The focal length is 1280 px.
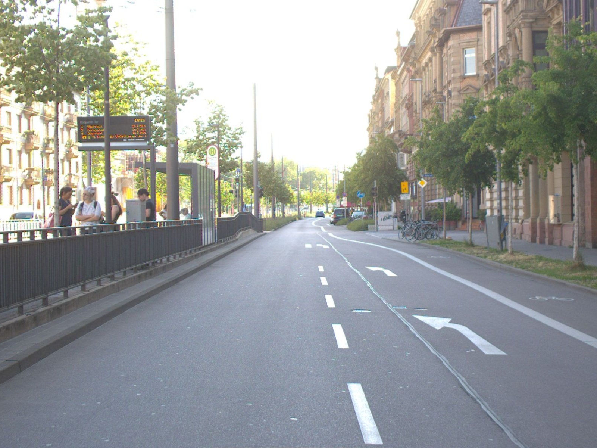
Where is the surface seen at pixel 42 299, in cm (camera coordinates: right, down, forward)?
(-306, 90, 1525)

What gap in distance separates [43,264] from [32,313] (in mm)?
832

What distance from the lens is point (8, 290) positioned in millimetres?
13597

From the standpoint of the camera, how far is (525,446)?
8.59 m

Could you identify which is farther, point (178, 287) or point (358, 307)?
point (178, 287)

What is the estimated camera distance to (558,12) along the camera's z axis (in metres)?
46.9

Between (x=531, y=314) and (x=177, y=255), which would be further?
(x=177, y=255)

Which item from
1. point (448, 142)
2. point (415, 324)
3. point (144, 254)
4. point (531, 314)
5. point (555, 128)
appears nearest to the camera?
point (415, 324)

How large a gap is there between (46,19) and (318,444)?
13.6m

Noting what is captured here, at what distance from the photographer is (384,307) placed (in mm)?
20646

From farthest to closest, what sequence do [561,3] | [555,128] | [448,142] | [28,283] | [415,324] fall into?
[448,142], [561,3], [555,128], [415,324], [28,283]

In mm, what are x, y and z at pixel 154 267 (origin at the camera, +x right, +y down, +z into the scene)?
(-2931, 887, 26061)

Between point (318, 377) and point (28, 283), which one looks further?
point (28, 283)

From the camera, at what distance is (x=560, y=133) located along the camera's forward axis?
30.3 m

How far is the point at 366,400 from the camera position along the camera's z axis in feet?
34.7

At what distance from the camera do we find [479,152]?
1624 inches

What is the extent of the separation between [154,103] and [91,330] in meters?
18.3

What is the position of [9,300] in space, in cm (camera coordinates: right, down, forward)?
(-308, 81, 1360)

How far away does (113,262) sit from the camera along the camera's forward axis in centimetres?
2069

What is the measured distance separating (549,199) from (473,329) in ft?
118

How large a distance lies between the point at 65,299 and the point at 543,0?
35.0 metres

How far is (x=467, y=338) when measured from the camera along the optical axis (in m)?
15.9

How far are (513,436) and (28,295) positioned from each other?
725 centimetres
